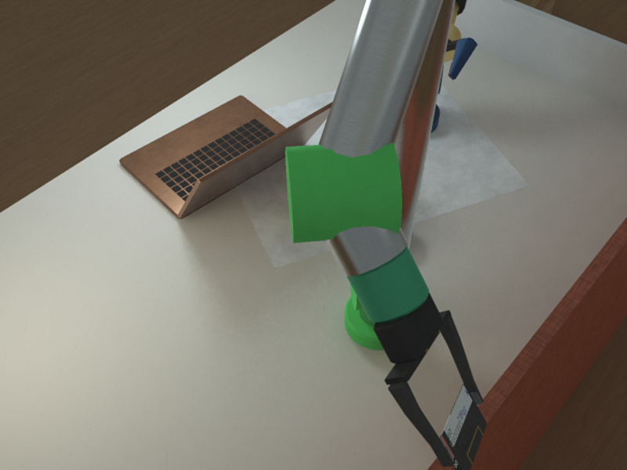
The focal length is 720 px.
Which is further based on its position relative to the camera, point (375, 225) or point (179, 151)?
point (179, 151)

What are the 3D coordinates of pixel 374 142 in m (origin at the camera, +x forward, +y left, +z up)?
(0.626, -0.053, 0.080)

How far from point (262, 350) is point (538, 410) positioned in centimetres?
52.0

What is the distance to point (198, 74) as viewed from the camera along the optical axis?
107.82 inches

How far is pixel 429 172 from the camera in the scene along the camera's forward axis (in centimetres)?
148.9

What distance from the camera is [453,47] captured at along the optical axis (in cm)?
116.1

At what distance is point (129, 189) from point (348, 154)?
3.051 feet

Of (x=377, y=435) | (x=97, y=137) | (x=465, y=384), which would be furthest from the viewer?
(x=97, y=137)

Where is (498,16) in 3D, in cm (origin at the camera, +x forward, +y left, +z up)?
(169.5, -43.9, 51.6)

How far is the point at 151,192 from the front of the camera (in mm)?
1442

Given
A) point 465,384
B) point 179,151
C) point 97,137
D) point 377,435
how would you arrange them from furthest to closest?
1. point 97,137
2. point 179,151
3. point 377,435
4. point 465,384

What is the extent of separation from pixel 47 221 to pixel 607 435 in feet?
4.56

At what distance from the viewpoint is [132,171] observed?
1478 millimetres

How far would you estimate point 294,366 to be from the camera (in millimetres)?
1184

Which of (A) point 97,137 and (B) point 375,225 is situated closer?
(B) point 375,225

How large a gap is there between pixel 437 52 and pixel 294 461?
25.25 inches

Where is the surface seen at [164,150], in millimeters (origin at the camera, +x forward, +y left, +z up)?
(1522, 317, 181)

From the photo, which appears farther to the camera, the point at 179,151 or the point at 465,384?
the point at 179,151

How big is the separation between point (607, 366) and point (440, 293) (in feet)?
2.78

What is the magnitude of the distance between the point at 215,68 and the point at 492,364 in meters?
1.92

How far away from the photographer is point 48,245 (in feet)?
4.47

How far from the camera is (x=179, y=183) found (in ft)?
4.77

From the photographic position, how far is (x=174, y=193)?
1436 mm
